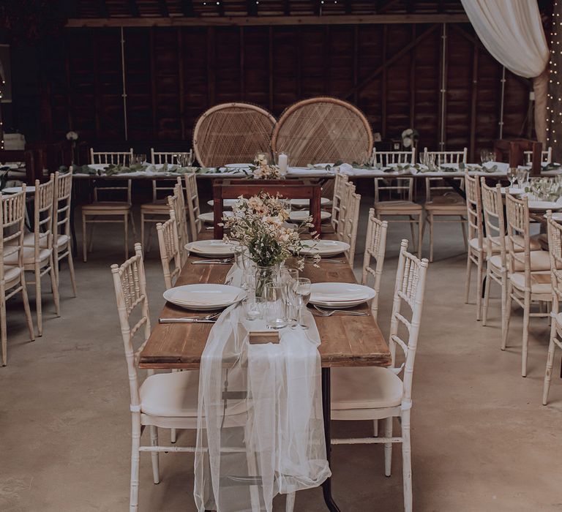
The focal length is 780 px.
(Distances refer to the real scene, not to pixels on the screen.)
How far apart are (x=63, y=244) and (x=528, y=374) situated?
3.50 meters

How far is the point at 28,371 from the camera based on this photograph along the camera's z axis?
4480mm

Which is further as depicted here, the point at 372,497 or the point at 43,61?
the point at 43,61

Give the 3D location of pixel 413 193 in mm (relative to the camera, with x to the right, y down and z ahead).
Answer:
(1929, -909, 11258)

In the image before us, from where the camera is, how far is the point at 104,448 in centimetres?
349

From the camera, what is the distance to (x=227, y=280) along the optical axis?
337 centimetres

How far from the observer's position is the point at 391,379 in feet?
9.81

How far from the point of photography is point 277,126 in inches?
294

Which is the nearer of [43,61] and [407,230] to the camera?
[407,230]

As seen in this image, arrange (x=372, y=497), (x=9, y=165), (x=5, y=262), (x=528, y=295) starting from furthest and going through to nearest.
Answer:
(x=9, y=165) > (x=5, y=262) > (x=528, y=295) > (x=372, y=497)

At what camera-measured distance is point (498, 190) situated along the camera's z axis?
468 centimetres

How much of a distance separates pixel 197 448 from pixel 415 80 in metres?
10.0

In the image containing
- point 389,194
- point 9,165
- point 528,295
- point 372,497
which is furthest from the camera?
point 389,194

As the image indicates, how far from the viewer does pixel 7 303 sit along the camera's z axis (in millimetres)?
5992

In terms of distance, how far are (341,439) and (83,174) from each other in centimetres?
483

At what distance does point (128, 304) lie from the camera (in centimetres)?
287

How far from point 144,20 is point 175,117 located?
147cm

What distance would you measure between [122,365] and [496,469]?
88.9 inches

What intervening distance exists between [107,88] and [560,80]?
6606 mm

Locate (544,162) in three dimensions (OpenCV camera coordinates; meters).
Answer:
(2.85, -1.02, 8.38)

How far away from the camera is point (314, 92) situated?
11836 mm

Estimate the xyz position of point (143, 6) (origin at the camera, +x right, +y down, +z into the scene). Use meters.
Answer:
(-2.04, -3.68, 11.45)
